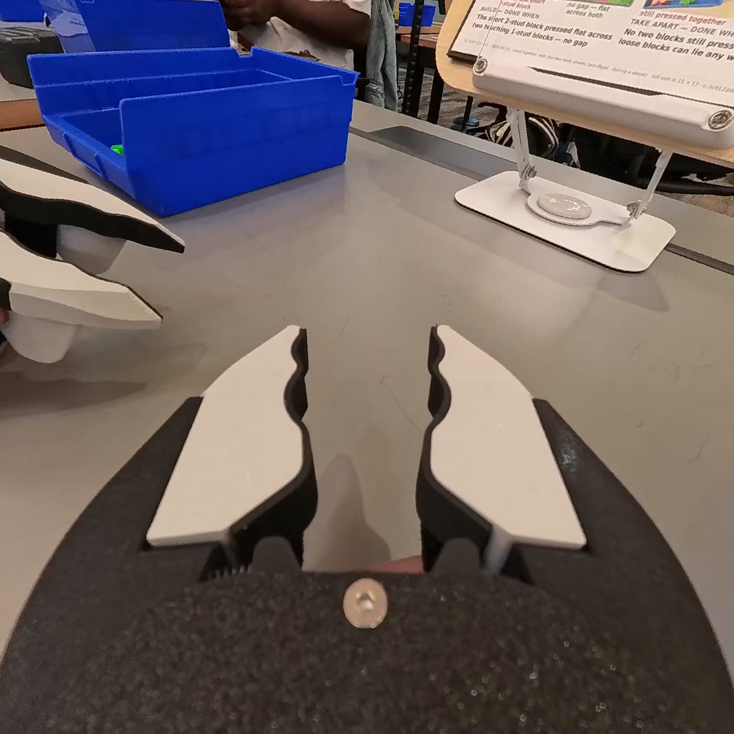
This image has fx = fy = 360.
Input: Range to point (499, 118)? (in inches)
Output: Around 96.8 in
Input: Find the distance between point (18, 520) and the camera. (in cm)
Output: Around 16.6 cm
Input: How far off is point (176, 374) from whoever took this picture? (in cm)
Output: Around 22.7 cm
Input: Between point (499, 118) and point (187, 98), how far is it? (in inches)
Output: Around 112.8 in
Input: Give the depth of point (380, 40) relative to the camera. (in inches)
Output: Around 44.8 in
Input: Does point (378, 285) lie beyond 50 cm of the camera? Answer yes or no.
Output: No
